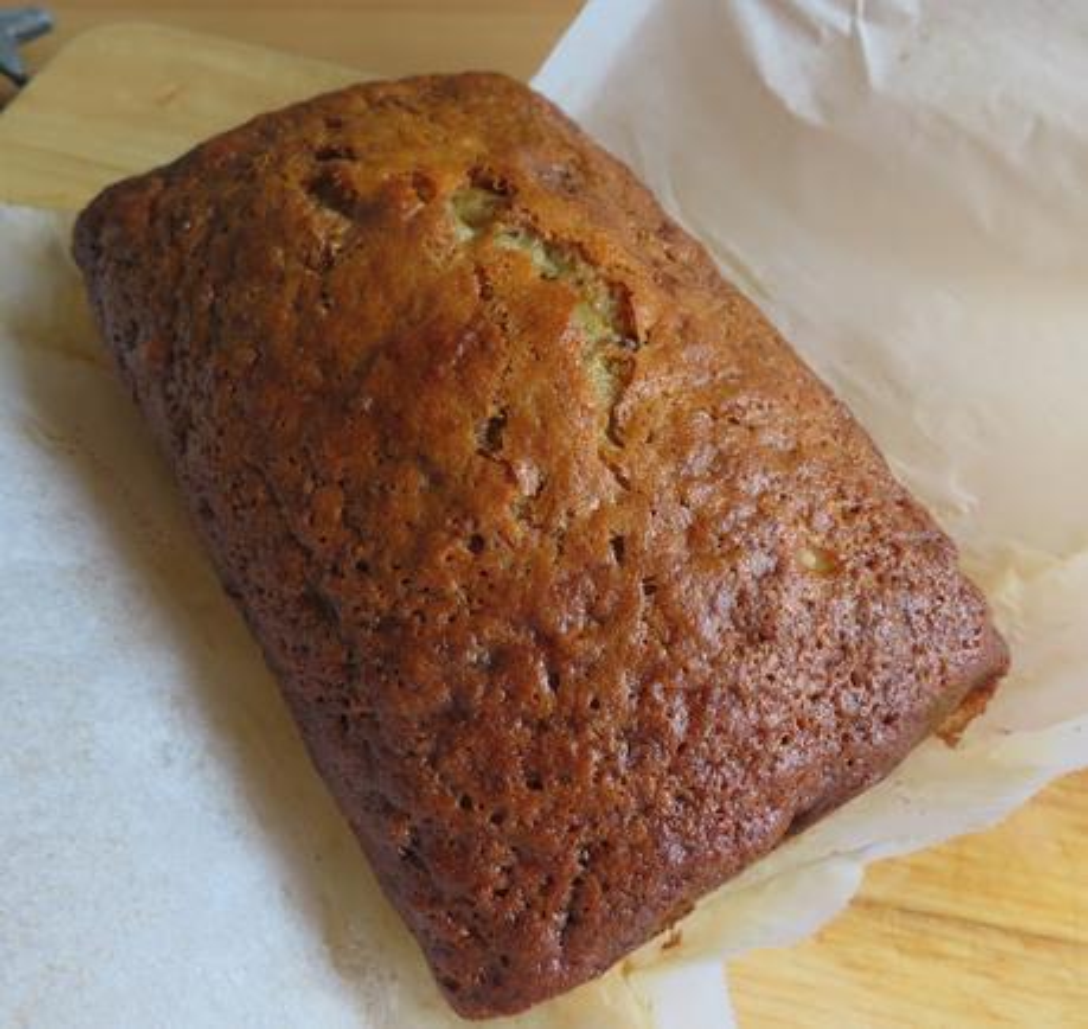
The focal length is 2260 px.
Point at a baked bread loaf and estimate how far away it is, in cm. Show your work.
Pixel: (522, 515)
Endpoints: (238, 131), (771, 842)
Span in pixels = √((771 - 238)² + (842 - 131)²) = 889 px
True span ≈ 18.5 cm
Distance from the camera = focal length × true span / span in pixels = 2260 × 18.5 / 889 = 47.0 cm
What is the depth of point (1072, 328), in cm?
54.6
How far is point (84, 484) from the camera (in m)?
0.532
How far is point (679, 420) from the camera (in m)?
0.476
